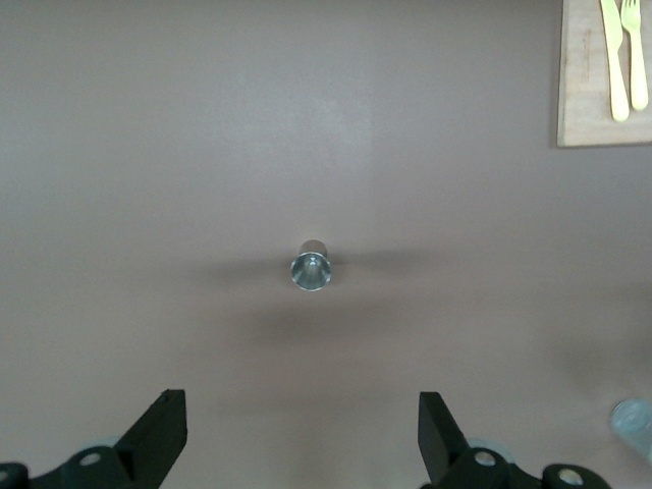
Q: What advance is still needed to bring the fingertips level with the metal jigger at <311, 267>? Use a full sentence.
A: The approach-axis offset between the TCP and the metal jigger at <311, 267> is 12.8 in.
